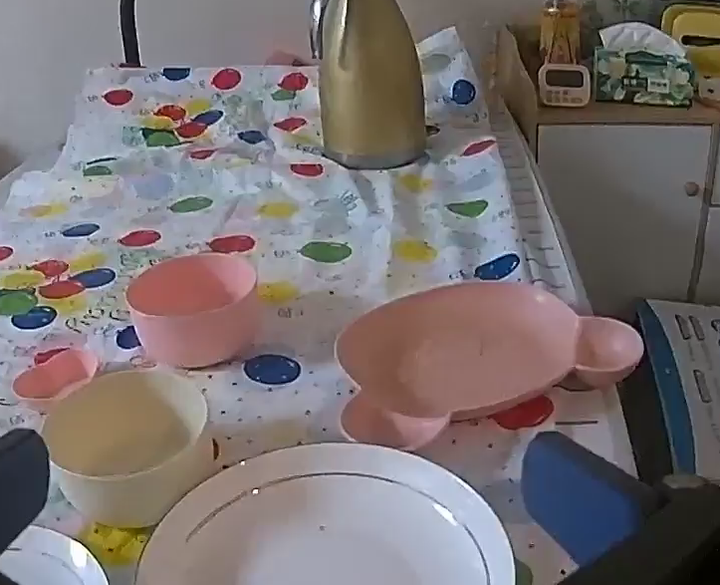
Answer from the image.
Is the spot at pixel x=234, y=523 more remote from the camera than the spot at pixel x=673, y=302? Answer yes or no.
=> No
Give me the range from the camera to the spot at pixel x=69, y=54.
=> Approx. 135.9 centimeters
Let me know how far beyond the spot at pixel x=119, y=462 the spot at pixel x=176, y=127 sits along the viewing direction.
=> Approx. 64.3 centimeters
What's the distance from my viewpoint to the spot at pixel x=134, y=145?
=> Approx. 111.4 centimeters
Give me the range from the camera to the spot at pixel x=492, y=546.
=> Approx. 39.4 centimeters
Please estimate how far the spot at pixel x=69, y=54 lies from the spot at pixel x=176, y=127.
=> Approx. 42.3 centimeters
